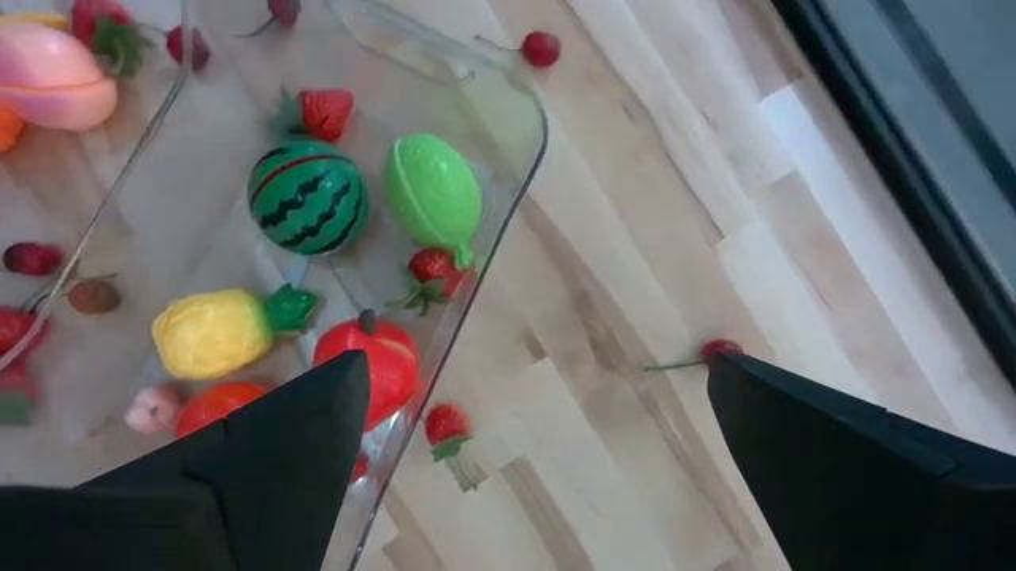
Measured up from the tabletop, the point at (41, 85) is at 0.035 m.
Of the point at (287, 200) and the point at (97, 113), the point at (287, 200) is higher.
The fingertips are 0.216 m off the tabletop.
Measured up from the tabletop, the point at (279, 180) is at 0.058 m.
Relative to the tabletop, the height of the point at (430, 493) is 0.000 m.
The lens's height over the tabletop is 0.325 m.
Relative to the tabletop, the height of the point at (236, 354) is 0.044 m.
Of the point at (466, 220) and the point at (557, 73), the point at (557, 73) is lower.
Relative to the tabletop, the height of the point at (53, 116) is 0.023 m.
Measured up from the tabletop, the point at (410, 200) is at 0.040 m.
